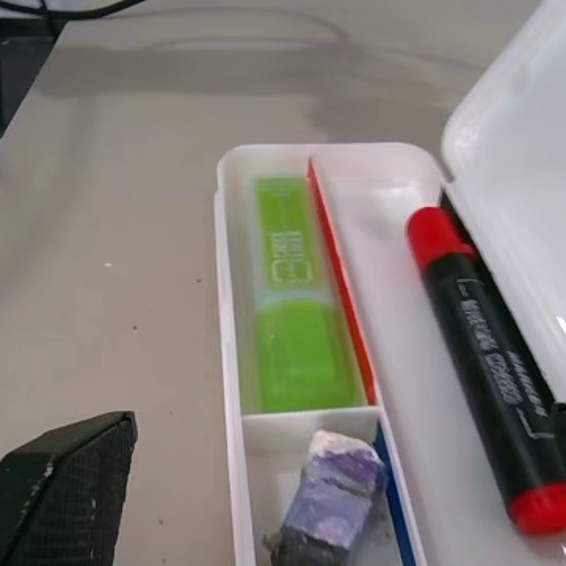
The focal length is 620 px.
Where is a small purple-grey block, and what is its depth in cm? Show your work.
Location: (326, 519)
Opposite edges: (287, 512), (359, 542)
Size in the image = sqrt((359 - 287)^2 + (542 - 512)^2) = 78 px
True size: about 1.8 cm
Distance = focal length * true size / size in the image = 620 * 1.8 / 78 = 14.3 cm
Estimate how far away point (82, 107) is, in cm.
31.3
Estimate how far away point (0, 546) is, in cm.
6.1
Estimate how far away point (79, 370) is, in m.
0.193
